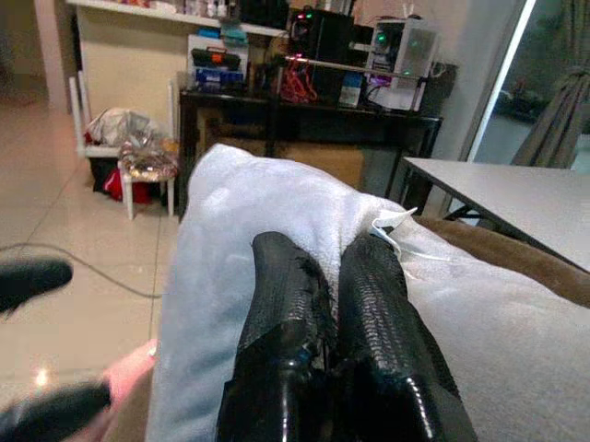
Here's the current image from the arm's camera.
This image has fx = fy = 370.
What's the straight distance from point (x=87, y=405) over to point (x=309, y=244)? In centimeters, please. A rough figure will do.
13 cm

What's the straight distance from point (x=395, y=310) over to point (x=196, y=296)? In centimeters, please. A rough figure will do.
8 cm

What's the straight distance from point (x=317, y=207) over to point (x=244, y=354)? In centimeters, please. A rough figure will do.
5 cm

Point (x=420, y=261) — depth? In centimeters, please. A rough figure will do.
13 cm

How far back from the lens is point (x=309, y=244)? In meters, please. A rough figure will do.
0.09 m

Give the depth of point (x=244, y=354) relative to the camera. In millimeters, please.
62 mm

